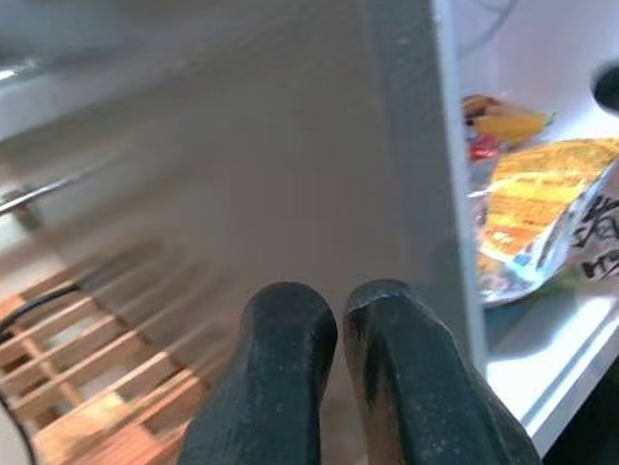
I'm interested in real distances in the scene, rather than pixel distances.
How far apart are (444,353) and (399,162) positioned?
0.254 ft

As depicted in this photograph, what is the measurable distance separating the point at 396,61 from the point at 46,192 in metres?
0.359

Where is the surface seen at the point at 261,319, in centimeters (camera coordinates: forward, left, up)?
(8.3, 0.7, -1.3)

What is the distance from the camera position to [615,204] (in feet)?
0.838

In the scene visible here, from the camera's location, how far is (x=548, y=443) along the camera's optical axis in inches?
9.35

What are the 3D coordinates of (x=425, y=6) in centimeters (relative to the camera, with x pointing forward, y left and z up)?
(12.4, -2.5, 4.9)

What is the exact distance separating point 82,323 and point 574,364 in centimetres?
36.8

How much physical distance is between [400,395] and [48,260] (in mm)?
508

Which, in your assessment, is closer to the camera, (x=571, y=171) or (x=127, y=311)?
(x=571, y=171)

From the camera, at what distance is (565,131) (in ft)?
1.411

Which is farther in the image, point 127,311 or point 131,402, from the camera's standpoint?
point 127,311

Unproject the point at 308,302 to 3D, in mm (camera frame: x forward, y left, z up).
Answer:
(88, 0, -11)

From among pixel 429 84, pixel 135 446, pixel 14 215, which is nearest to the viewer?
pixel 429 84

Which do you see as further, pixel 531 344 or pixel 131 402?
pixel 131 402

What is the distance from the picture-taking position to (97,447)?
1.001ft

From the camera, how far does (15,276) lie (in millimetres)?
491

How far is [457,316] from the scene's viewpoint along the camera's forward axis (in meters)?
0.170

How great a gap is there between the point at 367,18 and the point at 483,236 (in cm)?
16.4

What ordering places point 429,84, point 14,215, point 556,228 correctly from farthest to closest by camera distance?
point 14,215
point 556,228
point 429,84

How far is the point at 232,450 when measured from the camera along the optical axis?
0.059 m

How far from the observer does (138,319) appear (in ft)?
1.303

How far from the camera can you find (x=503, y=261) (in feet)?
0.812
